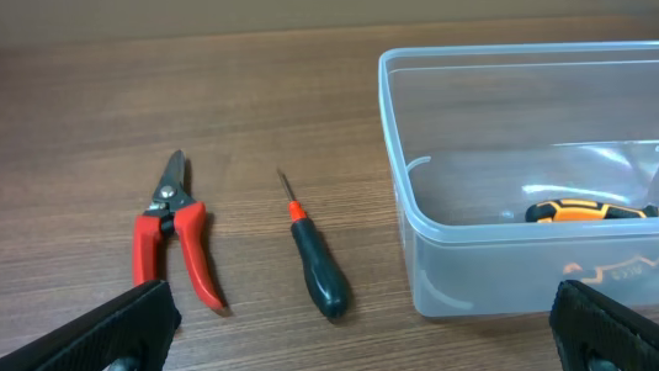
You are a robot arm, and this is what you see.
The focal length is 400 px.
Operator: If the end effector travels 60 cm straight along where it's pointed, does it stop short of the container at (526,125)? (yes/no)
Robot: No.
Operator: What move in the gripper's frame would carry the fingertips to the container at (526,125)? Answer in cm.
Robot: The hand-frame displacement from the fingertips to the container at (526,125) is 14.3 cm right, 5.9 cm down and 26.4 cm forward.
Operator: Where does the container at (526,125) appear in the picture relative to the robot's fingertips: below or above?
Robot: In the picture, the container at (526,125) is above the robot's fingertips.
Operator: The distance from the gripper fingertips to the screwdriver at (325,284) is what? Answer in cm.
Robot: Distance from the fingertips to the screwdriver at (325,284): 16.1 cm.
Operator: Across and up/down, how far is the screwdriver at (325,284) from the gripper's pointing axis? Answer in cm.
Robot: The in-plane displacement from the gripper axis to the screwdriver at (325,284) amounts to 2.5 cm left and 10.7 cm down.
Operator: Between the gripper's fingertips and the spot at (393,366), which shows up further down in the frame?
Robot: The spot at (393,366) is further down in the frame.
